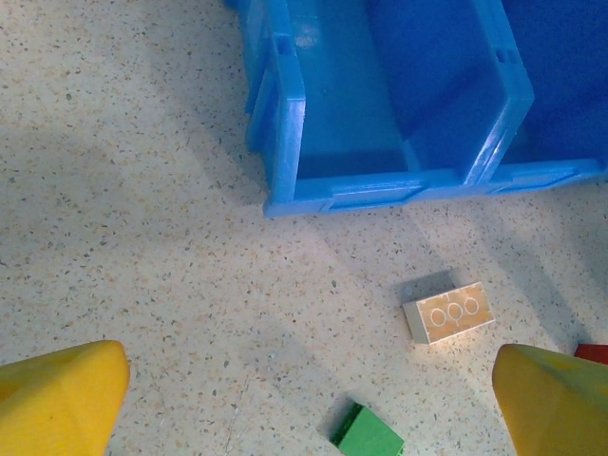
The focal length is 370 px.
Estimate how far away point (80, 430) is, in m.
0.076
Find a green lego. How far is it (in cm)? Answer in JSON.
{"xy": [362, 436], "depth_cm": 24.1}
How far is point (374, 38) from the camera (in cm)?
34.8
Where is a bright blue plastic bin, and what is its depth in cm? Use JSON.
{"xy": [385, 102], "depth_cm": 33.4}
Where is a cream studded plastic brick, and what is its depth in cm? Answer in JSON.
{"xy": [444, 315], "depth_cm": 27.5}
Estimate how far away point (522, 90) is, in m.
0.226
